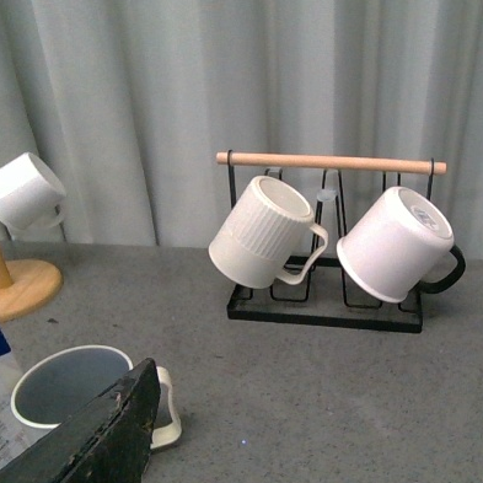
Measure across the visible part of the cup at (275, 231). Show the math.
Physical size ≈ 11.4 cm
Edge pixels: (241, 284), (300, 195)
Size in the image = √((300 - 241)² + (284 - 195)²) = 107 px
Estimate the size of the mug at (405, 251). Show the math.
Physical size ≈ 10.8 cm
Edge pixels: (366, 291), (442, 215)
Size in the image = √((442 - 366)² + (291 - 215)²) = 107 px
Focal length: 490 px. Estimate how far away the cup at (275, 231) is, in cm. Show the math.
Distance = focal length · physical size / size in the image = 490 · 11.4 / 107 = 52.2 cm
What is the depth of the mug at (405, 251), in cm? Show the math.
Distance = focal length · physical size / size in the image = 490 · 10.8 / 107 = 49.5 cm
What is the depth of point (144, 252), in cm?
70.6
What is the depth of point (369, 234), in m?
0.49
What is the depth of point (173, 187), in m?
0.68
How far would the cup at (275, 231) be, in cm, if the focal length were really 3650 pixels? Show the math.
Distance = focal length · physical size / size in the image = 3650 · 11.4 / 107 = 388.9 cm
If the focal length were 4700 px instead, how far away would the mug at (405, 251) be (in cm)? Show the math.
Distance = focal length · physical size / size in the image = 4700 · 10.8 / 107 = 474.4 cm
